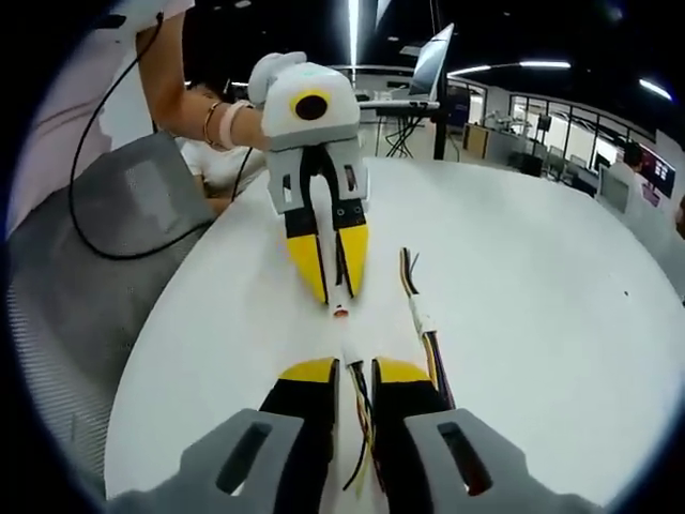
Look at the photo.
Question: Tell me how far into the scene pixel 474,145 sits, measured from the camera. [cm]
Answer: 392.7 cm

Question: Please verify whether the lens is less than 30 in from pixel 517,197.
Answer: yes

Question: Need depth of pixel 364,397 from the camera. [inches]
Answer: 4.3 in

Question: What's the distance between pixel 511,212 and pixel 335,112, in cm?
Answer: 31.9 cm

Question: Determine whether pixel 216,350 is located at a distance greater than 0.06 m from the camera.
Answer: yes

